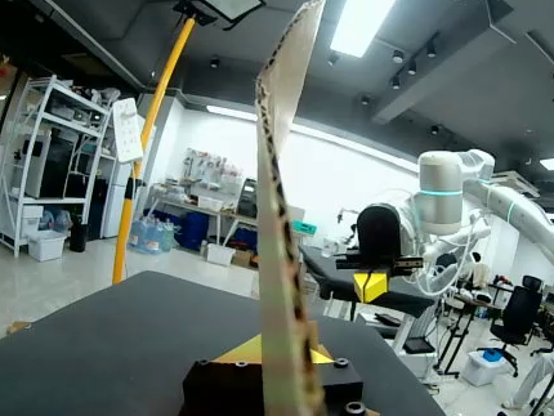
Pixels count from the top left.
[request] How far into the scene is the spot at (317,220), counting from the camera (feet)? Digits only.
[reply] 15.2
[request] Could you check which is nearer to the camera, the spot at (148,308) or the spot at (491,153)?
[reply] spot at (148,308)
[request] For this image, determine the depth of the spot at (309,210). Use feet. Digits only.
[reply] 15.3
[request] Need the camera-distance difference: the spot at (321,322) minus the spot at (79,384). Use feet. Digits only.
[reply] 1.4
[request] Depth of the spot at (227,111) from the viewer (feet)? Digits only.
[reply] 16.0
